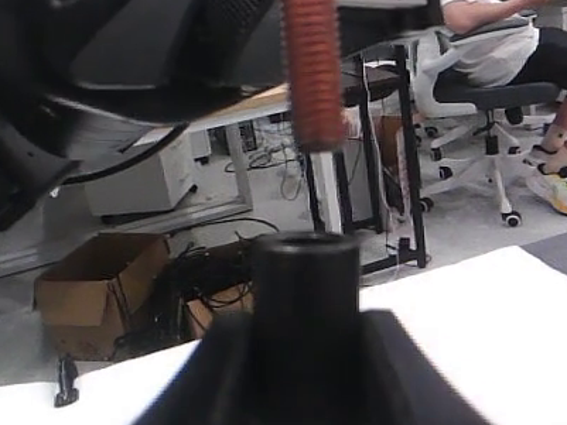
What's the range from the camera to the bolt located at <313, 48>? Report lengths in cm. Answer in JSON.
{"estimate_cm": 11.0}
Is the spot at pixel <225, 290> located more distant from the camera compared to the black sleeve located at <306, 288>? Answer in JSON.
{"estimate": true}
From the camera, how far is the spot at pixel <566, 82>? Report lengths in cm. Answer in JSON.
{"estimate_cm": 249.5}
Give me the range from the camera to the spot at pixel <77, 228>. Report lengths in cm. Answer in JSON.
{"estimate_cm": 332.2}
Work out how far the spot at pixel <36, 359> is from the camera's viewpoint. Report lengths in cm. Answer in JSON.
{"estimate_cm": 229.3}
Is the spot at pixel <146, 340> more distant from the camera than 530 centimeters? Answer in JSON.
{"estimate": false}
